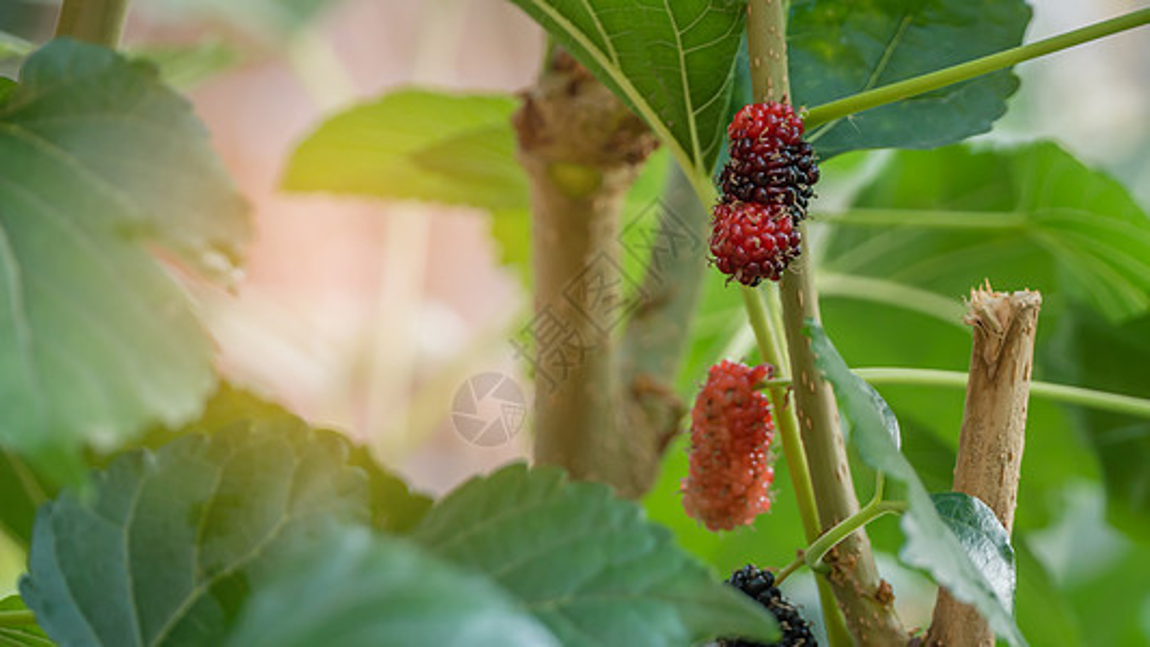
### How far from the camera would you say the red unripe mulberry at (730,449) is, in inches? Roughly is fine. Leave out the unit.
10

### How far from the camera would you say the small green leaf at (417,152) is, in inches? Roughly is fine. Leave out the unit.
15

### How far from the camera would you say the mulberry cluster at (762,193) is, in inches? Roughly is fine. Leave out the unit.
9

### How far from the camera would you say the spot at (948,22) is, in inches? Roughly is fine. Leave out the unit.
10

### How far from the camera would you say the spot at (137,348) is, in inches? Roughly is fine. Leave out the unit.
7

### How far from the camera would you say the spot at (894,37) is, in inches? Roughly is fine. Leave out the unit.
10

